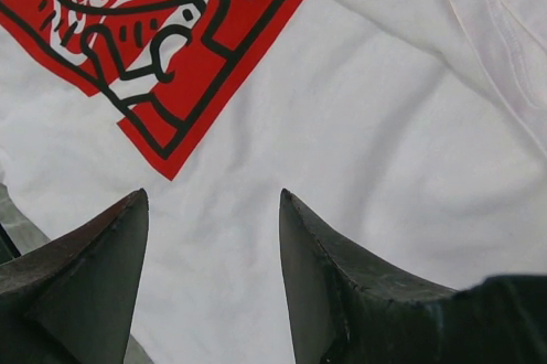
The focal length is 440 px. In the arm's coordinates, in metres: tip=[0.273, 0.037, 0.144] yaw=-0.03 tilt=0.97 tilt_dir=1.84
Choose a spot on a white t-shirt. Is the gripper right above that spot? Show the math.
White t-shirt: at (89, 45)
Going straight down, the gripper lands at: (306, 184)
Error right in the image ≈ -0.171 m
Error up in the image ≈ 0.105 m
Image right, in the arm's axes = (cos(yaw), sin(yaw)) = (cos(-0.03), sin(-0.03)) = (1.000, -0.030)
Image up, in the arm's axes = (-sin(yaw), cos(yaw)) = (0.030, 1.000)
Move = error right * image right + error up * image up = -0.171 * (1.000, -0.030) + 0.105 * (0.030, 1.000) = (-0.168, 0.110) m
Target = tip + move = (0.273, 0.037) + (-0.168, 0.110) = (0.105, 0.147) m
Length of the move = sqrt((-0.168)^2 + 0.110^2) = 0.201 m
Lined up (within 0.02 m)? 0.201 >= 0.02, so no
